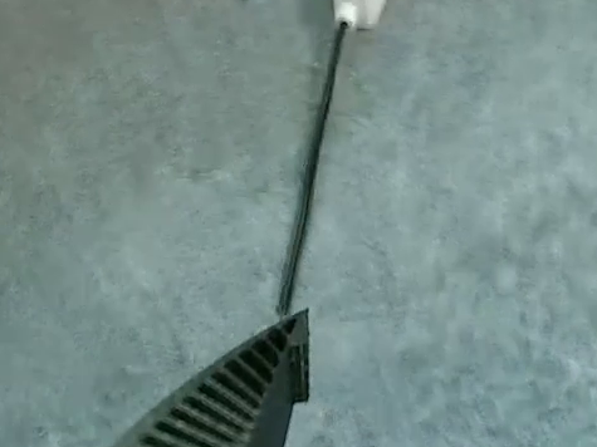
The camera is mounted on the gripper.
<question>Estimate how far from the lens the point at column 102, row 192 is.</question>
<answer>It's 27.3 cm away.</answer>
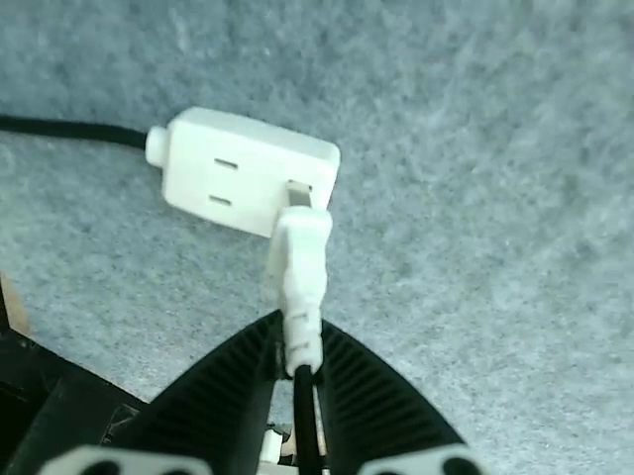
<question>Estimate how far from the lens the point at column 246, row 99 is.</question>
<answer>It's 13.1 cm away.</answer>
